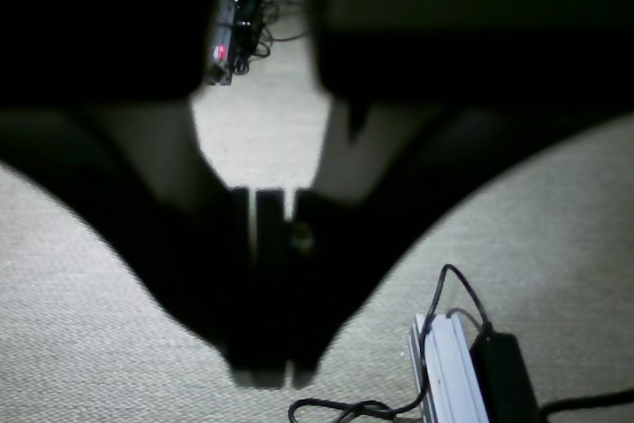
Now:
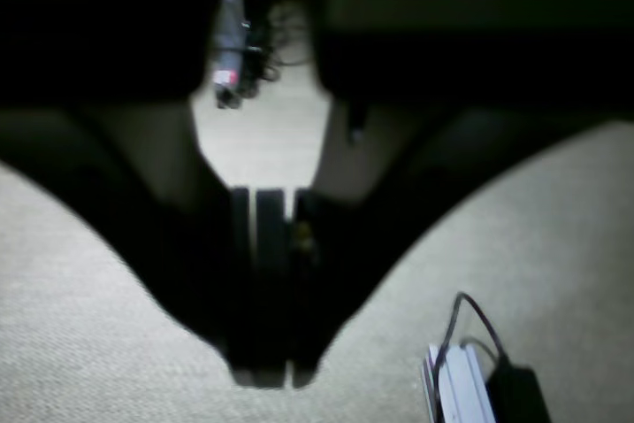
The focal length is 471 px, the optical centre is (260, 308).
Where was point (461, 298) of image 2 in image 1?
[447, 269]
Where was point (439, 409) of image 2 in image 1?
[425, 374]
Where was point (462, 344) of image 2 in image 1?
[448, 314]
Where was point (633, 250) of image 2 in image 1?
[616, 222]
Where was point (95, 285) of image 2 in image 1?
[88, 262]
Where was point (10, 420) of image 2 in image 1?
[8, 393]
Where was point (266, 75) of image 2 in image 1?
[258, 51]
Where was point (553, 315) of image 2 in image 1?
[537, 285]
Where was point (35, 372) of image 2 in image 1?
[31, 346]
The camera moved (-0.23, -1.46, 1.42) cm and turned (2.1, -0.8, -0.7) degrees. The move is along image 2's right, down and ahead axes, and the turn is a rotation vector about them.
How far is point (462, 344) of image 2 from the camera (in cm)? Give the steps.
Same point in image 1: (448, 314)
Lens distortion: small
Corrected for the turn = (448, 314) rotated by (-2.1, 0.8, 0.7) degrees = (456, 334)
Parallax in y = 334 - 344 = -10 px
Pixels from centre = 334 - 308 = 26 px
Depth = (focal length · move down - pixels from centre · move ahead) / parallax = (471 · (-1.46) - 26 · 1.42) / (-10) = (-687.66 - 36.92) / (-10) = -724.58 / (-10) = 72.5 cm
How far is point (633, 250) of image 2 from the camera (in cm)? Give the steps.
Same point in image 1: (616, 222)
Lens distortion: too large to triangulate
Depth by eye ≈ 87.0 cm
